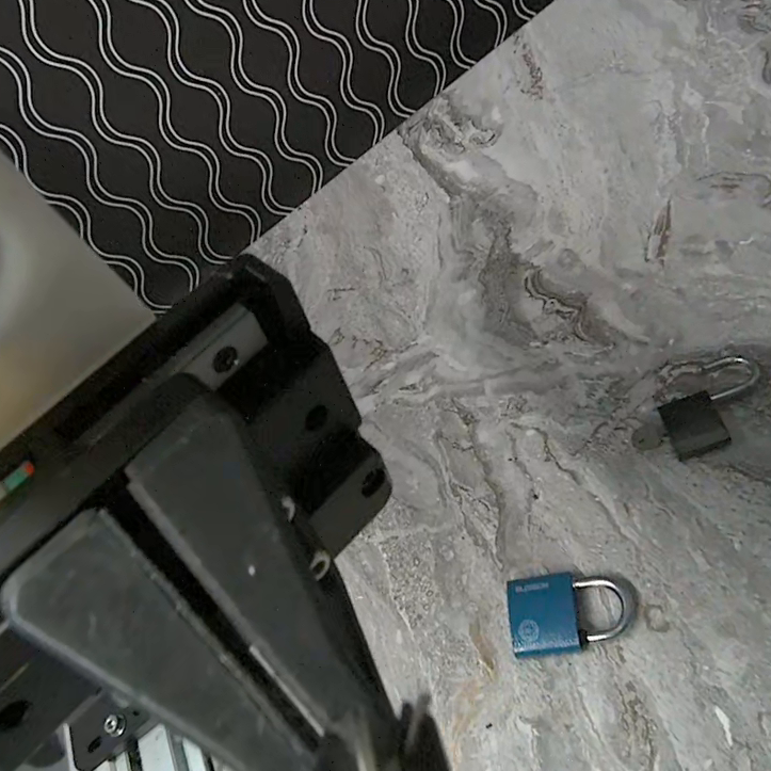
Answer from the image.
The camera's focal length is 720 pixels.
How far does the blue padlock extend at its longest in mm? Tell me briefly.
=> I'd put the blue padlock at 63 mm.
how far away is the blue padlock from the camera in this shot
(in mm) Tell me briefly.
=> About 361 mm.
